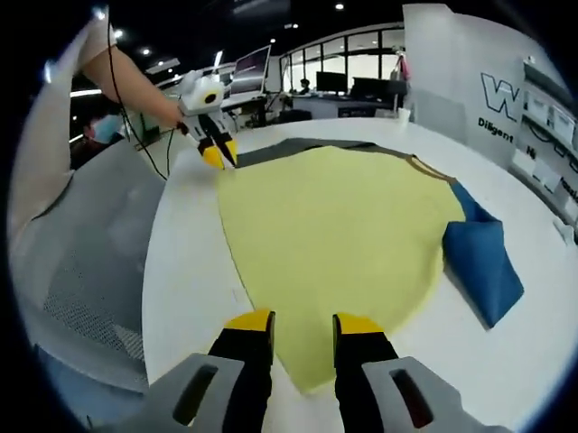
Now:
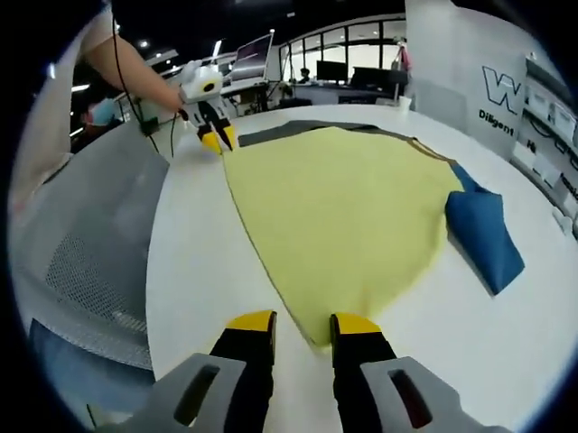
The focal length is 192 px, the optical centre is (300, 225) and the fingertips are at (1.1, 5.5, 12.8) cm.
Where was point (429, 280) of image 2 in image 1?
[422, 318]
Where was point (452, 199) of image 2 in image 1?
[450, 229]
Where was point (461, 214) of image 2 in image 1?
[460, 245]
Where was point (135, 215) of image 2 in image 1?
[131, 229]
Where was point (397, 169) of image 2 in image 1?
[394, 192]
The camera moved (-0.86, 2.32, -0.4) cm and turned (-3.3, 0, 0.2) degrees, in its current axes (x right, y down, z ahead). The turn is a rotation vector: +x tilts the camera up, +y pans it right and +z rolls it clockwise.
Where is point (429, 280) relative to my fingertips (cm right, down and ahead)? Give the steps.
Same point in image 1: (422, 318)
Lens distortion: too large to triangulate
Estimated depth ≈ 13.3 cm
Right of the camera ≈ 11.2 cm
Down from the camera ≈ 4.8 cm
Offset = (right, down, depth) − fingertips = (11.2, 4.8, 13.3) − (1.1, 5.5, 12.8) = (10.1, -0.7, 0.5) cm
Would the fingertips close on that exact spot? no
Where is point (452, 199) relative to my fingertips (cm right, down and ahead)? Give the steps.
Same point in image 1: (450, 229)
Lens distortion: too large to triangulate
Estimated depth ≈ 16.3 cm
Right of the camera ≈ 16.9 cm
Down from the camera ≈ -2.9 cm
Offset = (right, down, depth) − fingertips = (16.9, -2.9, 16.3) − (1.1, 5.5, 12.8) = (15.8, -8.4, 3.5) cm
Would the fingertips close on that exact spot? no
